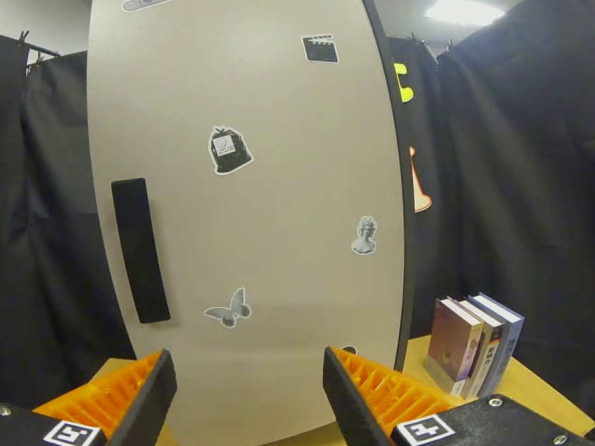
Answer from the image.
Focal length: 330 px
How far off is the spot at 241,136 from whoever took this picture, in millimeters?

302

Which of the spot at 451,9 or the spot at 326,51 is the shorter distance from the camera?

spot at 326,51

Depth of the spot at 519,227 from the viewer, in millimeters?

976

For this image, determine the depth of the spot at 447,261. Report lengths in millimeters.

1249

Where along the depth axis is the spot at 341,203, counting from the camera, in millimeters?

358

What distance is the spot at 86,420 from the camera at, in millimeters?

72

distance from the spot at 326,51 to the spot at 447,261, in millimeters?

1163

